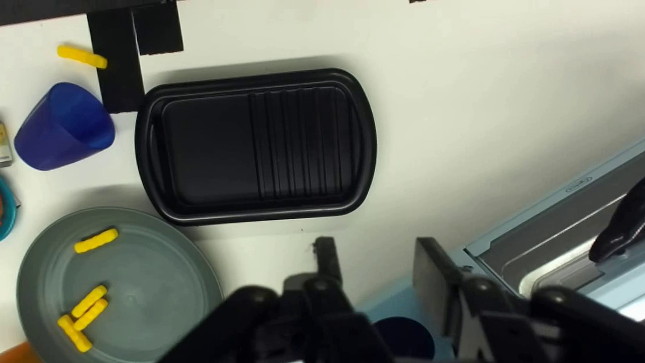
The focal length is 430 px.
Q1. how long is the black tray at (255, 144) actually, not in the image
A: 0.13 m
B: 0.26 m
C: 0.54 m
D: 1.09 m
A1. B

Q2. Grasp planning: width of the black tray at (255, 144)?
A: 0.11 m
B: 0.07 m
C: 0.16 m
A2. C

